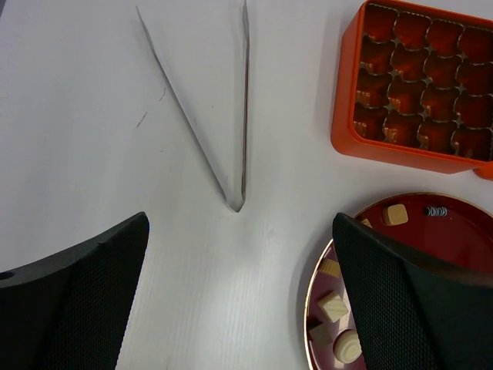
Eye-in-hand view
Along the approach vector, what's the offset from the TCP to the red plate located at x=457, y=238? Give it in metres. 0.108 m
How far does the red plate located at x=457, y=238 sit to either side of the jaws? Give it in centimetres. right: 27.2 cm
